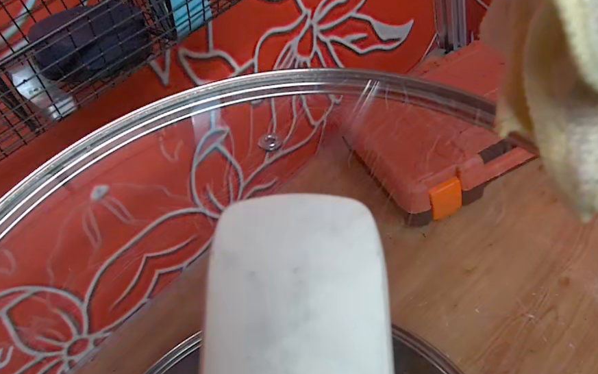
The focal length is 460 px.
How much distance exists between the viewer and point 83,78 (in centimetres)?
33.0

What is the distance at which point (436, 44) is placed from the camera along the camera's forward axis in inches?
30.77

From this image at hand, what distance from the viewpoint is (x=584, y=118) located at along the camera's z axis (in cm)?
9.9

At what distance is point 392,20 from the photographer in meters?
0.69

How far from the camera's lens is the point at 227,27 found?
52.0 cm

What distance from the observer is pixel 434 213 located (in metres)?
0.48

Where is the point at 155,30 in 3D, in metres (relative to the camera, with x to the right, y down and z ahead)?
(-0.105, -0.106, 0.340)

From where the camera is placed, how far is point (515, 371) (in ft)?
1.21

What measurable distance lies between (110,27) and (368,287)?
11.69 inches

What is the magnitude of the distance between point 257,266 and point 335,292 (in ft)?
0.06

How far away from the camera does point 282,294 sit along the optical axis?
9.7 cm

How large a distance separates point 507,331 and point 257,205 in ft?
1.19

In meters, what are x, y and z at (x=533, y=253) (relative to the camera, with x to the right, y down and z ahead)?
(0.223, 0.061, 0.438)

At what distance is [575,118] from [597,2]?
0.02 metres

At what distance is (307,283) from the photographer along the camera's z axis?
9.8cm

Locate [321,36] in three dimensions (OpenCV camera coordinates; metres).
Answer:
(0.030, -0.183, 0.613)
